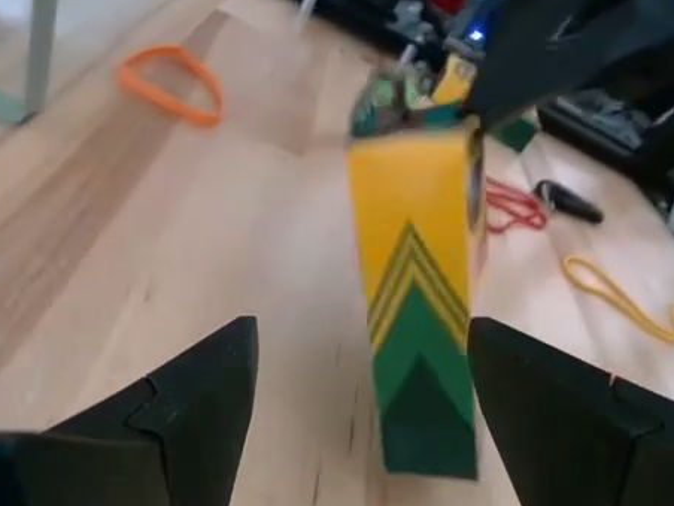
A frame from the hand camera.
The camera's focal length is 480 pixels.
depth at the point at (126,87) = 23.6cm
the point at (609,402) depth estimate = 6.7cm
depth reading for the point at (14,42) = 22.0cm
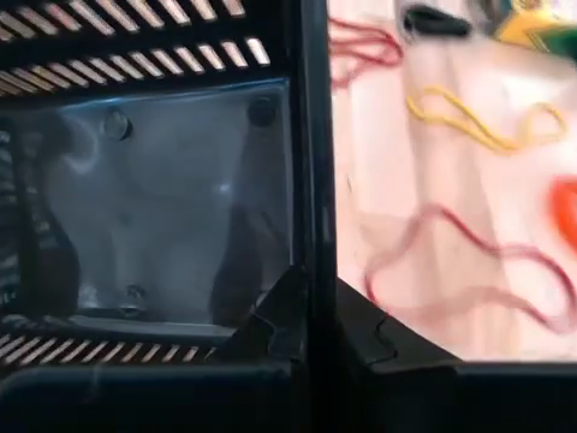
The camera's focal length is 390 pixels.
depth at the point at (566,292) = 24.4cm
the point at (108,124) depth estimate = 18.9cm
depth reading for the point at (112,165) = 18.9cm
